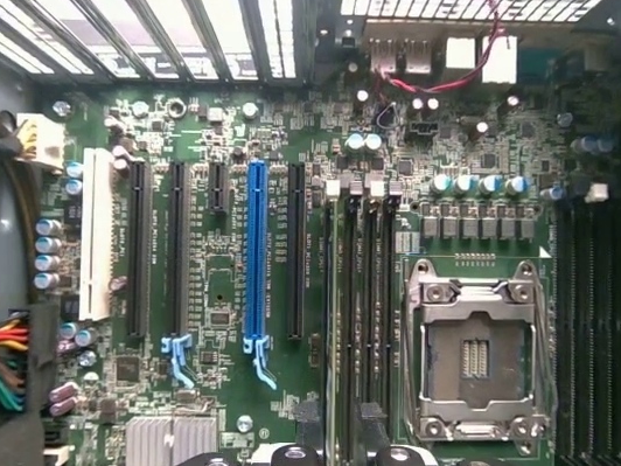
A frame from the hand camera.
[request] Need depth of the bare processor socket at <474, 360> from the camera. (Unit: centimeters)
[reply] About 24.2 centimeters from the camera.
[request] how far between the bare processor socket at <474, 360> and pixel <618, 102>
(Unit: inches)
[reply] It's about 6.5 inches.
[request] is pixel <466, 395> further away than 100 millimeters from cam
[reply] Yes.
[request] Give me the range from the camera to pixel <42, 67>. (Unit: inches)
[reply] Roughly 9.0 inches from the viewpoint.
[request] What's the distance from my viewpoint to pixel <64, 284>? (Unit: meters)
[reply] 0.243 meters.
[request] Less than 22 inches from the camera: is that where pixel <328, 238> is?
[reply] Yes.
